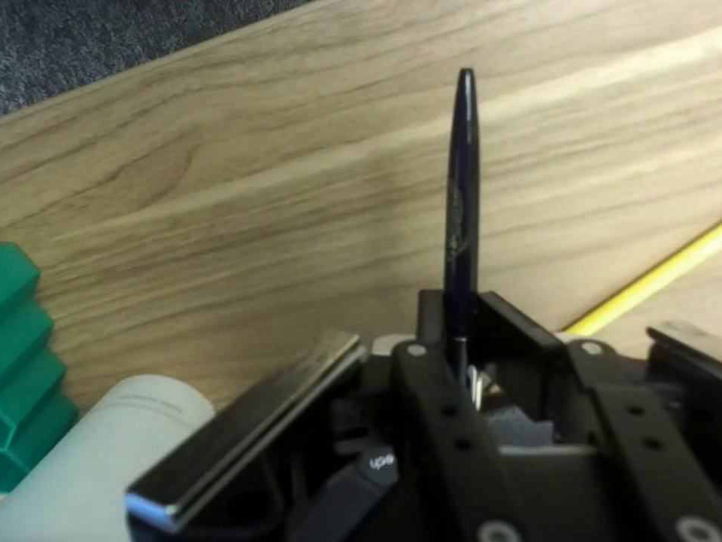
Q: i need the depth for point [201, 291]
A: 0.240 m.
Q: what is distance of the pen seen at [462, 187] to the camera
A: 0.149 m.
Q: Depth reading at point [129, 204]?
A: 0.225 m.
